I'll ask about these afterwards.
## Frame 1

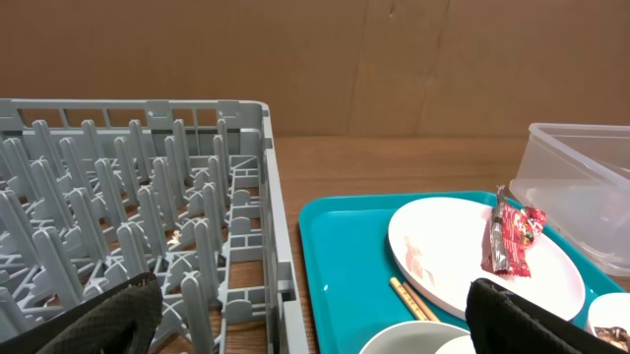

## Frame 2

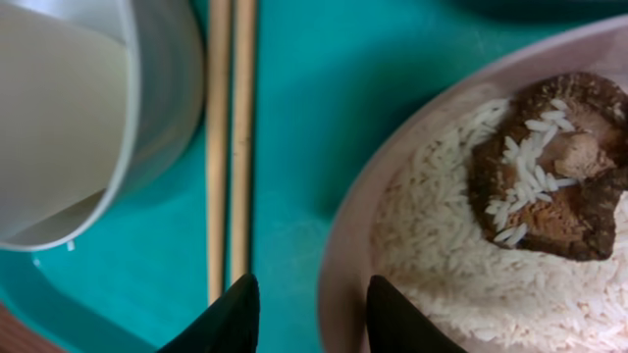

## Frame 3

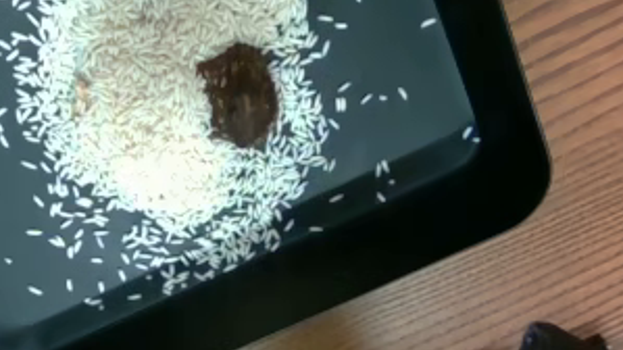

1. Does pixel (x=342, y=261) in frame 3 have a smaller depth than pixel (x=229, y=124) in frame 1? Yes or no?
Yes
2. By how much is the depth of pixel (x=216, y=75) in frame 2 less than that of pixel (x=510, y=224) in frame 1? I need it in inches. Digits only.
9.3
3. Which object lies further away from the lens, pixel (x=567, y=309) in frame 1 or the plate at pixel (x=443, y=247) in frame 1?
plate at pixel (x=443, y=247) in frame 1
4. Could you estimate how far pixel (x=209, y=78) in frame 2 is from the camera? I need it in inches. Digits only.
4.7
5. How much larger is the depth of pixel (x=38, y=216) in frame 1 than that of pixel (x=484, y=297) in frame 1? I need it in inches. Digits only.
9.7
